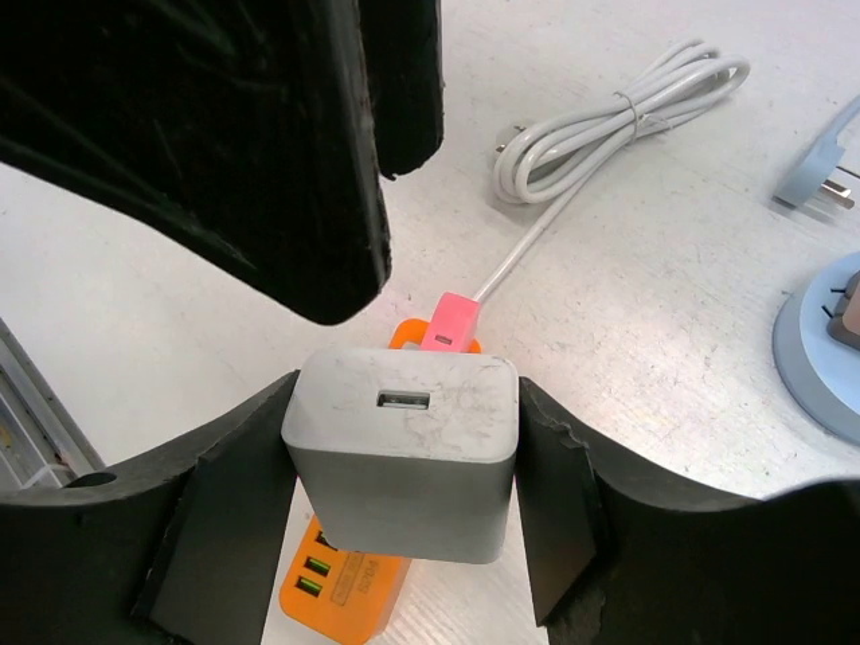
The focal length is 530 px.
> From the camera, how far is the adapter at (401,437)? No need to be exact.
12 centimeters
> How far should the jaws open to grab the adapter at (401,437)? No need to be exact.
5 centimeters
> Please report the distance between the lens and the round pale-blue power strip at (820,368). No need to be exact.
25 centimeters
